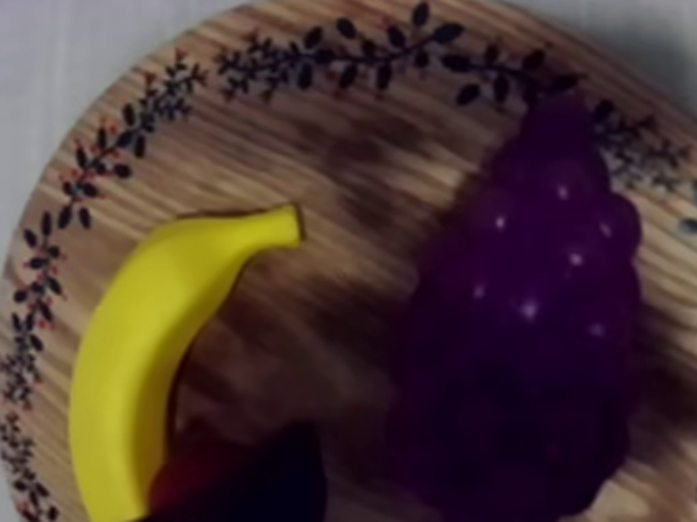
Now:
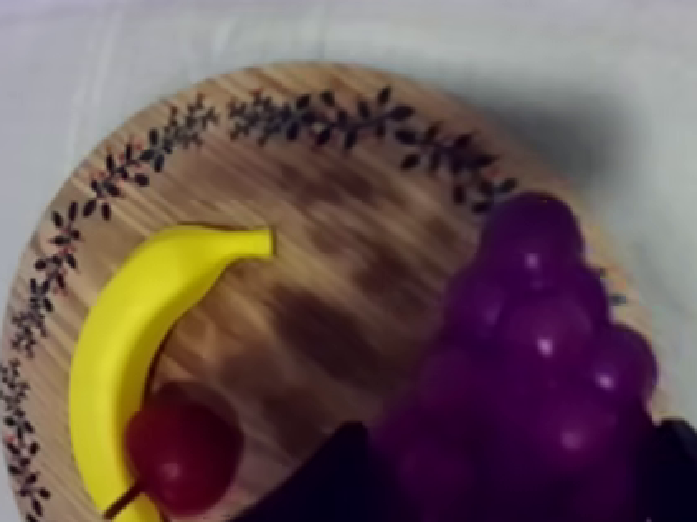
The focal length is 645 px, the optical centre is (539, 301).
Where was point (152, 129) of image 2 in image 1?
[127, 106]
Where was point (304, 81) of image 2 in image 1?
[312, 12]
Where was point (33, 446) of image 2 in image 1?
[52, 512]
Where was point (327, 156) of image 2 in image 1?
[356, 101]
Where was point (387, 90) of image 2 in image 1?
[422, 7]
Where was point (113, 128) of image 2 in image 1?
[80, 113]
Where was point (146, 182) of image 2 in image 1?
[128, 173]
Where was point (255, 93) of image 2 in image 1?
[249, 37]
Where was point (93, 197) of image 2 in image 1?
[67, 202]
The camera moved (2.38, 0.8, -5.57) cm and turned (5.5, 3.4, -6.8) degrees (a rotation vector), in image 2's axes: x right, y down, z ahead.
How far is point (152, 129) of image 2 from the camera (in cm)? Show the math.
Match in image 1: (127, 106)
Lens distortion: too large to triangulate
Depth by eye ≈ 22.3 cm
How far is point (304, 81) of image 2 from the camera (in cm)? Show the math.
Match in image 1: (312, 12)
Lens distortion: too large to triangulate
Depth by eye ≈ 22.6 cm
